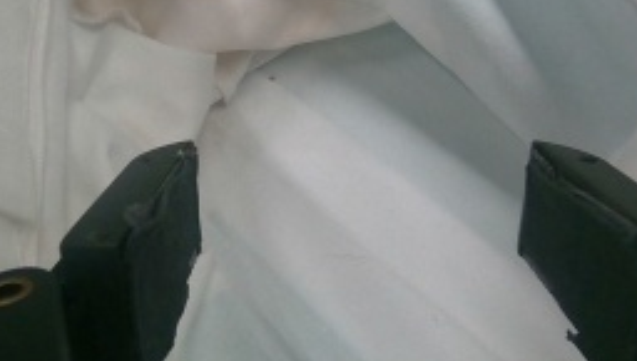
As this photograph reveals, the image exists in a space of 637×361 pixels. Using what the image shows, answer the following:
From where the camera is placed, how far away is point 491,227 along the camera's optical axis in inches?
8.61

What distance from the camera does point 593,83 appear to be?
19.8cm

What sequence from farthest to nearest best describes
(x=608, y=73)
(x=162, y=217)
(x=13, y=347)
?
(x=608, y=73) → (x=162, y=217) → (x=13, y=347)

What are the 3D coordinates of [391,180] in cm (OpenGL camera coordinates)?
(3.1, 0.0, -23.2)

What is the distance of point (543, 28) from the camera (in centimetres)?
19.8

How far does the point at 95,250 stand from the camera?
0.221 feet

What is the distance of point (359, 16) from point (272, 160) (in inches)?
2.95

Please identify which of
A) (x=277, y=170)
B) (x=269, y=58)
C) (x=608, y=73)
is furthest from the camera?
(x=269, y=58)

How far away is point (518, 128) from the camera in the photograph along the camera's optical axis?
21.0cm

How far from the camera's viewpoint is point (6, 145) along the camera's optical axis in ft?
0.48

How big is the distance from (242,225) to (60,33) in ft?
0.33

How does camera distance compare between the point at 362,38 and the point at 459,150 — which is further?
the point at 362,38

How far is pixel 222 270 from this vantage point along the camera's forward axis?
213mm

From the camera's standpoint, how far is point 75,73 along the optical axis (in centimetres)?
21.4

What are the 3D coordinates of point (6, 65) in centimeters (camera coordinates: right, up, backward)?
(-9.2, 3.4, -15.6)

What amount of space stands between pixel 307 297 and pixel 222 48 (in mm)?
106

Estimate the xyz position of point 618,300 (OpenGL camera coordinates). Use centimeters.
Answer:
(4.2, -1.7, -7.6)

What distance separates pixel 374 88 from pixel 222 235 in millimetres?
100

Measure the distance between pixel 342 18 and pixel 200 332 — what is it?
0.470 ft

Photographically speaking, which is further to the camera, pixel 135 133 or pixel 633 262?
pixel 135 133

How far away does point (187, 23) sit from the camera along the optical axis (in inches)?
8.56

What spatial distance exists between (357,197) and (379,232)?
0.060 ft

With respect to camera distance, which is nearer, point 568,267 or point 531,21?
point 568,267
